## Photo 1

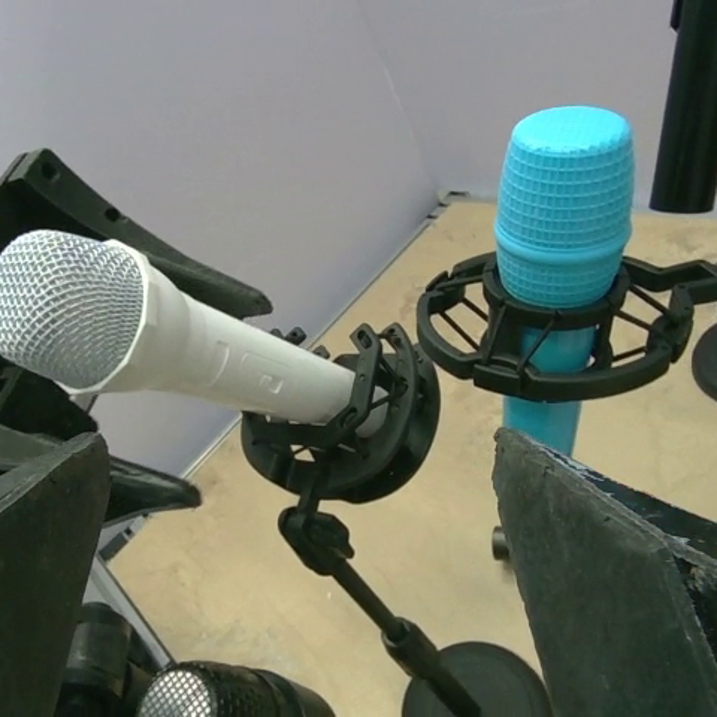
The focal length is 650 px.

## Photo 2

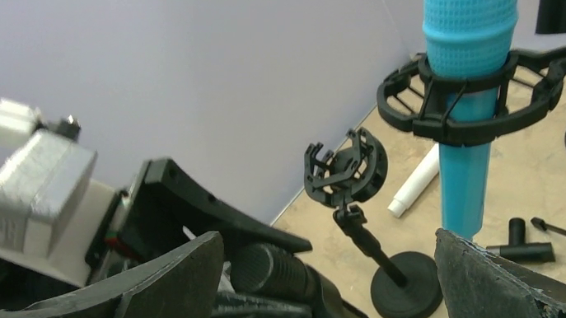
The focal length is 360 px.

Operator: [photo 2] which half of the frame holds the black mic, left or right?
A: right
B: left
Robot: A
